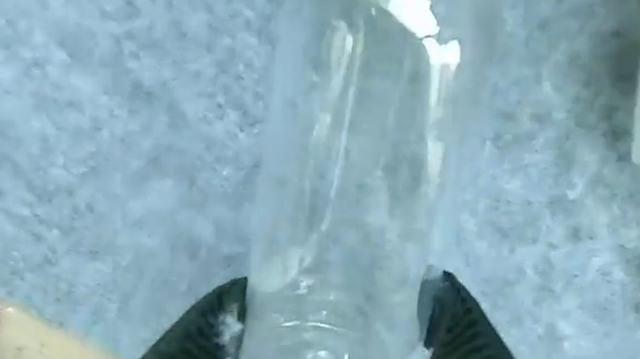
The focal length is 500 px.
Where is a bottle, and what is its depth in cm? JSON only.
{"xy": [386, 27], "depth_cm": 11.5}
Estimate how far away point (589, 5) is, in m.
0.112
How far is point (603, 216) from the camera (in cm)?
13.2
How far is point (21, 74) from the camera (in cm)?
12.3
